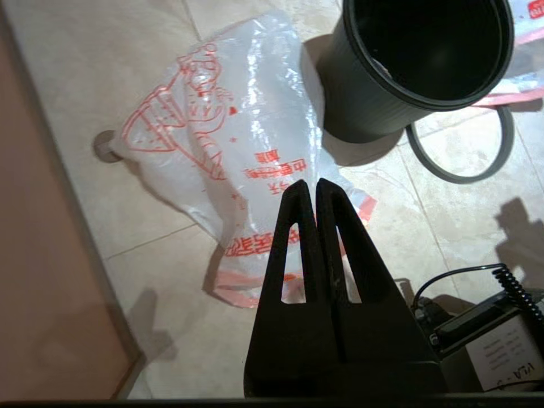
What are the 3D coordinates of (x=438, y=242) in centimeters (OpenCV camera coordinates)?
(34.8, 8.0, 76.5)

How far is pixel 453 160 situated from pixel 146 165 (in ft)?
2.059

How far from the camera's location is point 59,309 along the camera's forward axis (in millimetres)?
406

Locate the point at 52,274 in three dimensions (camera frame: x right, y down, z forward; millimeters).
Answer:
(-251, 81, 426)

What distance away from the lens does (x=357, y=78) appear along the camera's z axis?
1.686ft

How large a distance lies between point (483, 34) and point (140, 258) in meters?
0.662

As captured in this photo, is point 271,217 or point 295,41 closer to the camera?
point 271,217

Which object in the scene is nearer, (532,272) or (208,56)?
(208,56)

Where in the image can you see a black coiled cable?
(511, 283)

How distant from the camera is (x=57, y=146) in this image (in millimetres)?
655

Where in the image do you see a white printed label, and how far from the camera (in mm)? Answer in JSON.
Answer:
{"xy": [506, 353], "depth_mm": 482}

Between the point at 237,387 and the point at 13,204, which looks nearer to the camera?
the point at 13,204

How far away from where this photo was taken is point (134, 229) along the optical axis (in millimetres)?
655

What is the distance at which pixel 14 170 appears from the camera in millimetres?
435

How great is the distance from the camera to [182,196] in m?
0.623

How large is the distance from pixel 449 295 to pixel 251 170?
0.501m

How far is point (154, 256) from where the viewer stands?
0.653 m

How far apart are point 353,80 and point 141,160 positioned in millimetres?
343

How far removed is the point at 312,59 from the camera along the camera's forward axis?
2.515ft
